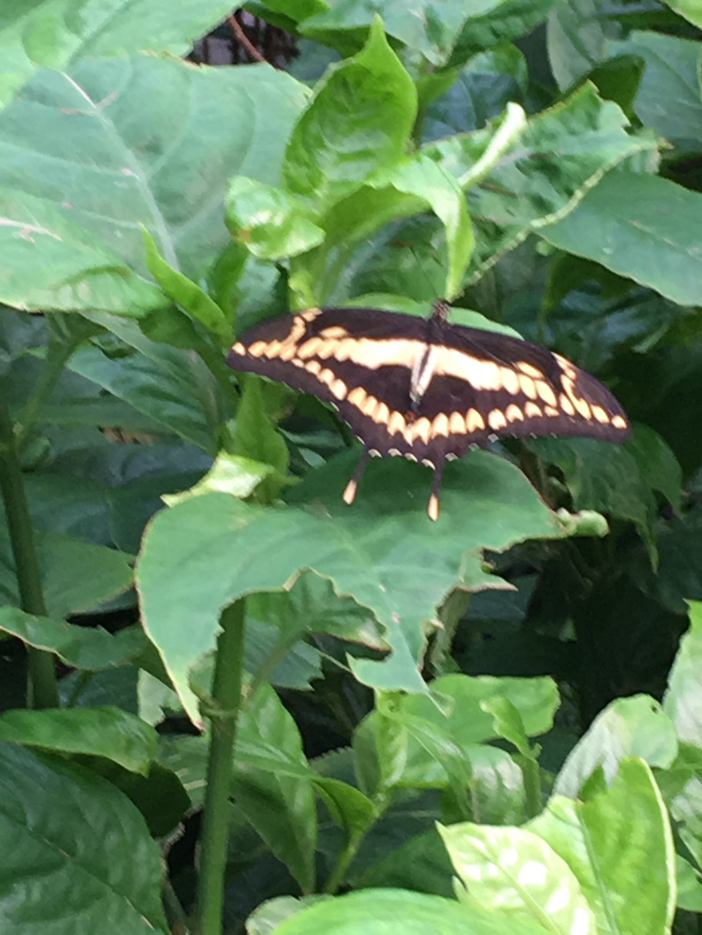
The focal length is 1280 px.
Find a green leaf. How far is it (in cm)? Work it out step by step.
Pixel: (333, 549)
Edge pixels: (142, 590), (550, 515)
Size in pixels = √((550 − 142)² + (590 − 515)²) = 415 px
Physical size ≈ 10.0 cm
Distance from the camera = focal length × physical size ÷ size in pixels = 1280 × 10.0 ÷ 415 = 30.8 cm
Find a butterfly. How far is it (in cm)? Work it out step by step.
Pixel: (426, 382)
Edge pixels: (232, 348), (628, 421)
Size in pixels = √((628 − 232)² + (421 − 348)²) = 403 px
Physical size ≈ 11.8 cm
Distance from the camera = focal length × physical size ÷ size in pixels = 1280 × 11.8 ÷ 403 = 37.5 cm
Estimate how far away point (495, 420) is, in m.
0.369
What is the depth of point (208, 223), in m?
0.374
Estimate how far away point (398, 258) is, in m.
0.370
